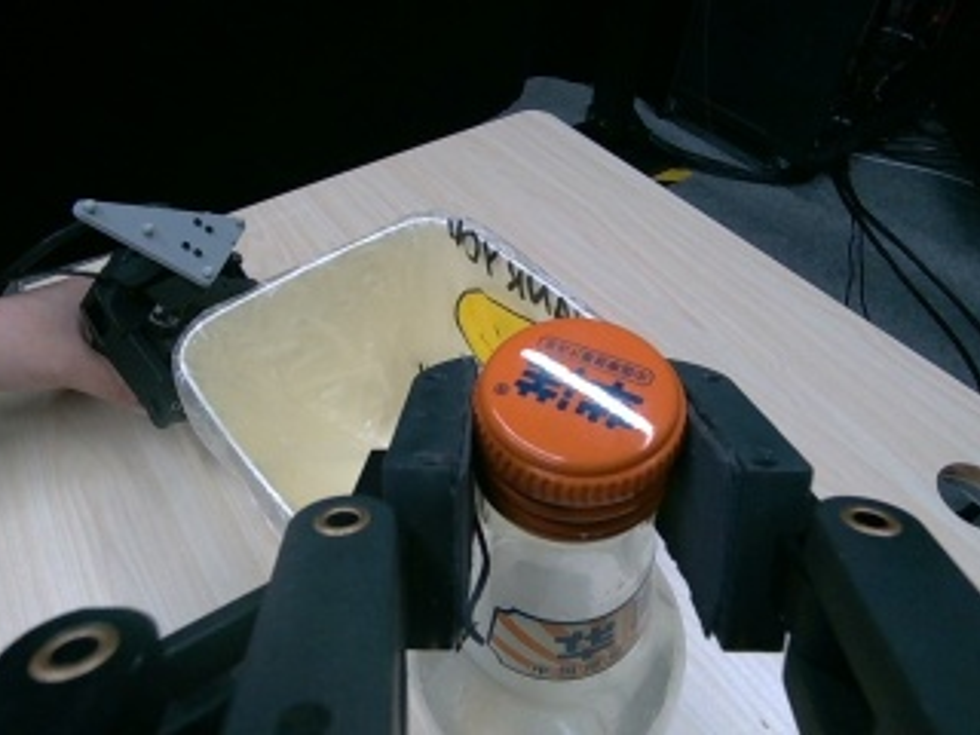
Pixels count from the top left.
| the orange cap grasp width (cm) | 2.6 |
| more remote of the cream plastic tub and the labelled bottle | cream plastic tub |
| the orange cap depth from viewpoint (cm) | 8.7 |
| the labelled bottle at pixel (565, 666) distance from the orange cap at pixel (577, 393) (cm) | 4.6 |
